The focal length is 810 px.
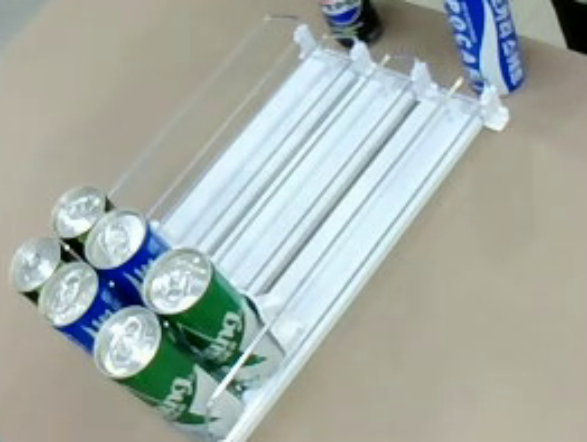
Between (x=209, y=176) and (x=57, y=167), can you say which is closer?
(x=209, y=176)

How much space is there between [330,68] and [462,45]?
16.4 centimetres

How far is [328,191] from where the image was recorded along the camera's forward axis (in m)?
0.71

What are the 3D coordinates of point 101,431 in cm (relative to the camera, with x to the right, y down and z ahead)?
(-16.7, 18.1, 67.6)

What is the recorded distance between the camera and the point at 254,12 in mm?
910

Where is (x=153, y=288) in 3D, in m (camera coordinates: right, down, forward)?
(-0.095, 0.045, 0.547)

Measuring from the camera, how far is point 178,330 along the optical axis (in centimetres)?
54.8

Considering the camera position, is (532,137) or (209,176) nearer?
(532,137)

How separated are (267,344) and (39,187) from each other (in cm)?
40.7

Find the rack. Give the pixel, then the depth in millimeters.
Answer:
(314,149), 751 millimeters

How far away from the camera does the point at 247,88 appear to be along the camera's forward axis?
841mm

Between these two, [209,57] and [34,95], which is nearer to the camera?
[209,57]

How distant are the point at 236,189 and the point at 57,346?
227mm

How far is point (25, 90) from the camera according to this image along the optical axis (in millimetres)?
1015

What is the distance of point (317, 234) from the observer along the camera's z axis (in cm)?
69.4

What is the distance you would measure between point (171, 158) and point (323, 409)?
0.34 meters

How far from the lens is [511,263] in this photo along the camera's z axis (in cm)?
61.5

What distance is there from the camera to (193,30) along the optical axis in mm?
933
